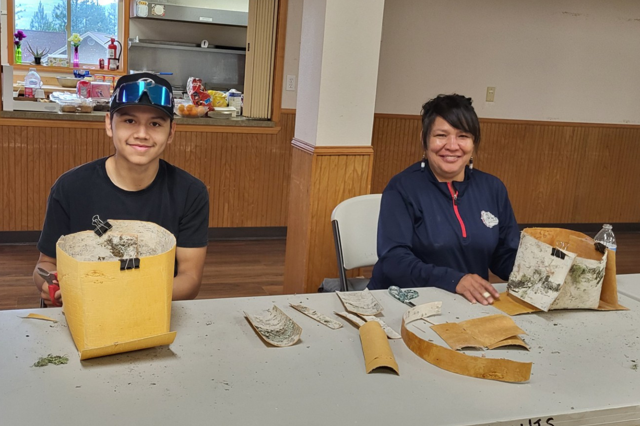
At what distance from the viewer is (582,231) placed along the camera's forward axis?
541 cm

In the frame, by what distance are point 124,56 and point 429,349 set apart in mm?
6395

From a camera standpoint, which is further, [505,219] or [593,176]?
[593,176]

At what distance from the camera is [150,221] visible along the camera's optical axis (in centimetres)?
178

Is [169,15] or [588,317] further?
[169,15]

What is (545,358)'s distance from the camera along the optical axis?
1425 mm

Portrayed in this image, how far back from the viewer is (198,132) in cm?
440

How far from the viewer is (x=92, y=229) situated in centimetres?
167

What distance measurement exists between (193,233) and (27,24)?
20.1 ft

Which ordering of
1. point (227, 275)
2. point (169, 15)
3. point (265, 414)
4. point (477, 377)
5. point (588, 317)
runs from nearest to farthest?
point (265, 414)
point (477, 377)
point (588, 317)
point (227, 275)
point (169, 15)

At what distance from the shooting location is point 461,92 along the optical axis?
16.1 feet

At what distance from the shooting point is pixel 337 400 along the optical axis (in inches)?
46.7

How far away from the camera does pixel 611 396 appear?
50.2 inches

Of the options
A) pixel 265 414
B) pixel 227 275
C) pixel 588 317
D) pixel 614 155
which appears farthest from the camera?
pixel 614 155

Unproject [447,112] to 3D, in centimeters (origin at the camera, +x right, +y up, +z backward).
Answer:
(39, 31, -203)

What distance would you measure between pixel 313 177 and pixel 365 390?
1.85 m

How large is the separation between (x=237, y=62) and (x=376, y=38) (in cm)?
446

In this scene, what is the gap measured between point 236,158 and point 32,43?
377 centimetres

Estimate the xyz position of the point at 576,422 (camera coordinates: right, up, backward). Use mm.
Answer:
(473, -387, -1210)

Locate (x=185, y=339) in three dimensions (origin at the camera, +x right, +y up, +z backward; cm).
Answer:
(-29, -27, -140)

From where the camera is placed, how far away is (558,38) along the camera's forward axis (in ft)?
16.6

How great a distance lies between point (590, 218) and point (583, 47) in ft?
4.60

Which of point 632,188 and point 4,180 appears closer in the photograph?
point 4,180
